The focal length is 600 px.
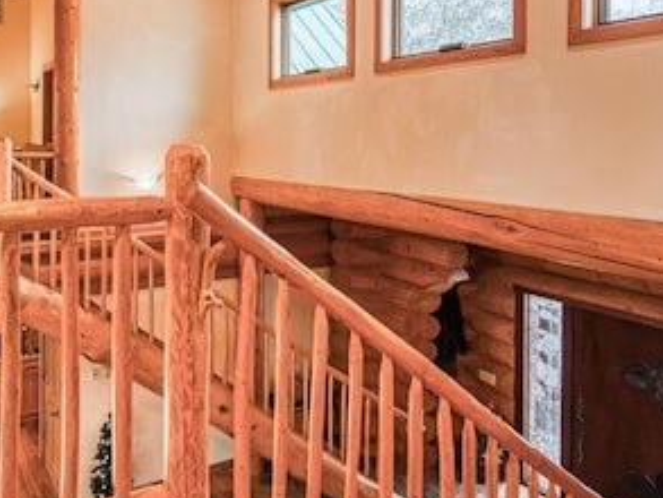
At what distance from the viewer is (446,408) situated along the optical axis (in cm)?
193

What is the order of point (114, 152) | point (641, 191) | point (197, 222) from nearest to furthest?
point (197, 222)
point (641, 191)
point (114, 152)

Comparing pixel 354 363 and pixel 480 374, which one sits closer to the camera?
pixel 354 363

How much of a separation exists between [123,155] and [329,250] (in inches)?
90.4

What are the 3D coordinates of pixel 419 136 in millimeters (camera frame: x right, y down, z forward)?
(548, -758, 4032)

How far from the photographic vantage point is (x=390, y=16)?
4.28 meters

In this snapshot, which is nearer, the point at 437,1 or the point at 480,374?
the point at 437,1

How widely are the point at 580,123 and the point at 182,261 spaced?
246 centimetres

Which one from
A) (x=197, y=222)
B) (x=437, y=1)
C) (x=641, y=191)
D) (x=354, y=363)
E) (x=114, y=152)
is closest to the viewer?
(x=197, y=222)

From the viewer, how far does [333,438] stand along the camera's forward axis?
523cm

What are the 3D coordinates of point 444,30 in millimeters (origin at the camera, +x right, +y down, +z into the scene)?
(721, -1464, 4000)

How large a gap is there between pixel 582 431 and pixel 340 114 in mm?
3078

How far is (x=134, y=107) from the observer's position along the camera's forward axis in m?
5.17

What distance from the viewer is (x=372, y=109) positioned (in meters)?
4.37

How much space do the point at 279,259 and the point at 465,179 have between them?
7.89 ft

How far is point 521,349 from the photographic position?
5407 millimetres

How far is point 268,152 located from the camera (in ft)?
17.8

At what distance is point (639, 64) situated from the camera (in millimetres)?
3002

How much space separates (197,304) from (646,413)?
433cm

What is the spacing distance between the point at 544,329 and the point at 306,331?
2214 mm

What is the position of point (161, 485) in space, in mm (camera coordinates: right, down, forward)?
(-482, 643, 1692)

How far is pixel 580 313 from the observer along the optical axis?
5104 millimetres

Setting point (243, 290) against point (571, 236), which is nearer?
point (243, 290)
